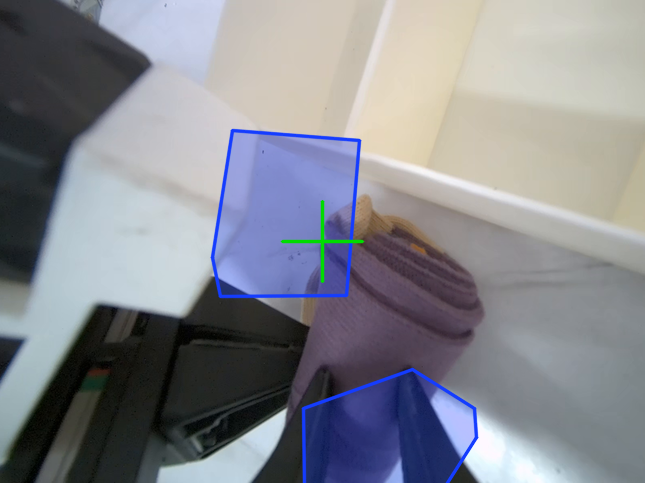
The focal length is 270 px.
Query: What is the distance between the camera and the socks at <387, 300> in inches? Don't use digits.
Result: three inches
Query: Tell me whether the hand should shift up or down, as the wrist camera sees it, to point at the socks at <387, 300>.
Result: up
